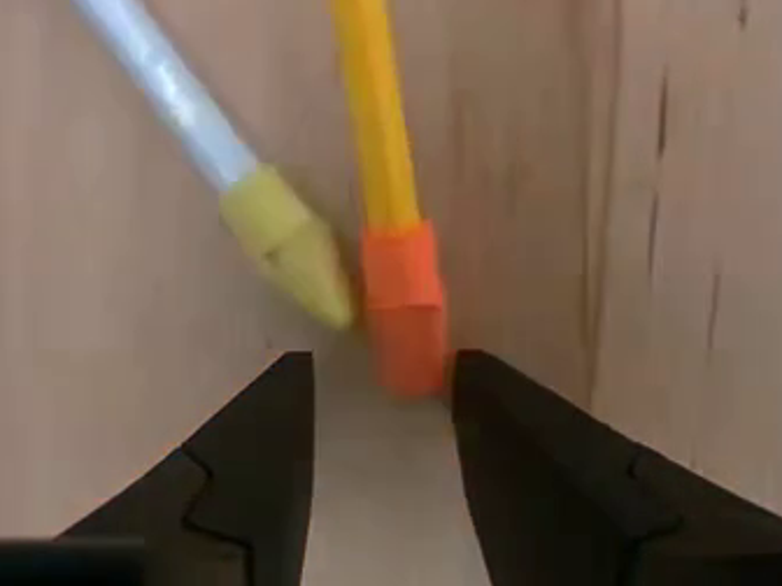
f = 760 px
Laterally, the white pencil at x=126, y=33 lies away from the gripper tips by 4.0 cm to the left.
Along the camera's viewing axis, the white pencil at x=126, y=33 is 10.9 cm out.
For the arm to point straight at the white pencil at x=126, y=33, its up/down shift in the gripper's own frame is 4.7 cm up.
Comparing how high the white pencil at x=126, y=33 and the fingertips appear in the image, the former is higher.
